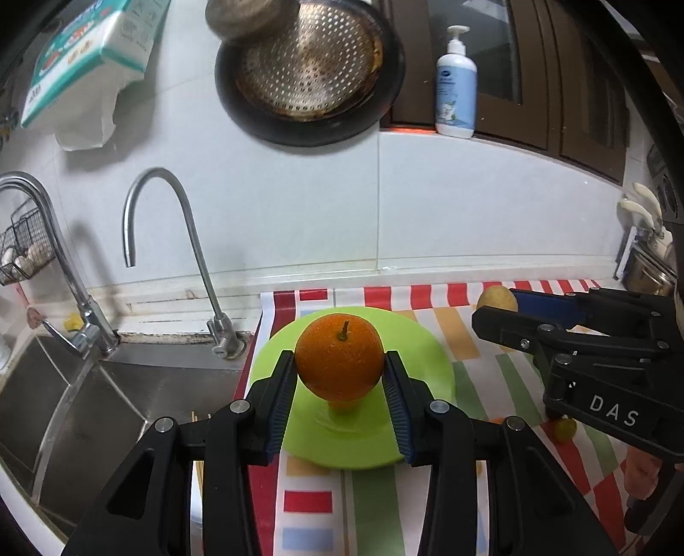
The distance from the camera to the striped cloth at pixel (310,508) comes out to sixteen centimetres.
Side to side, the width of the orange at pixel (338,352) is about four centimetres.
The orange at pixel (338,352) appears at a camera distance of ten centimetres.
